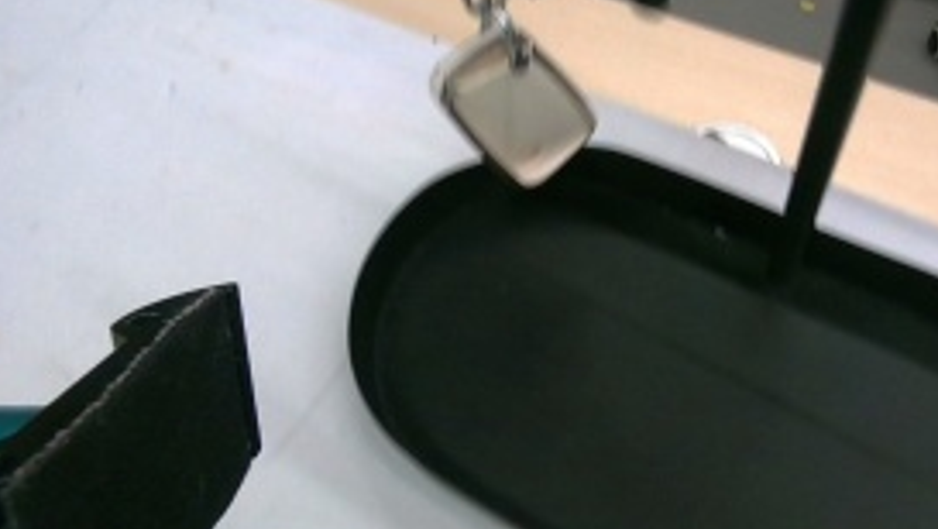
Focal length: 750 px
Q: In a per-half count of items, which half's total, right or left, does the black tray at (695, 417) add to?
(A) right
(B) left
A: (A)
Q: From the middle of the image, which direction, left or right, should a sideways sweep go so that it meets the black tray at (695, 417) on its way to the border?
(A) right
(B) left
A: (A)
